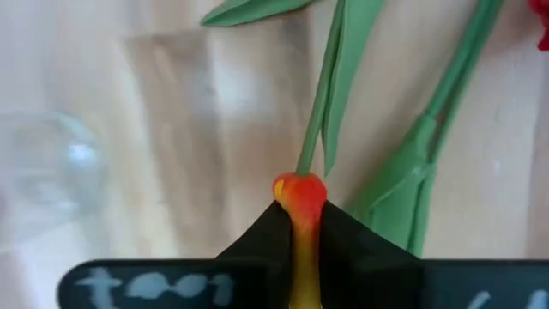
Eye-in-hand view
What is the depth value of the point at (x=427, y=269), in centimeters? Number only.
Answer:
3.5
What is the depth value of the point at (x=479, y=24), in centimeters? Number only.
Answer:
10.2
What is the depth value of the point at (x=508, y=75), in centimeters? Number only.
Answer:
10.5
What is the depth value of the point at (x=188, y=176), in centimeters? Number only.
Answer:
13.3
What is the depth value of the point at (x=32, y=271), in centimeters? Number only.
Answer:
15.9
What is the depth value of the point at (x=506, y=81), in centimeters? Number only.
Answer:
10.6
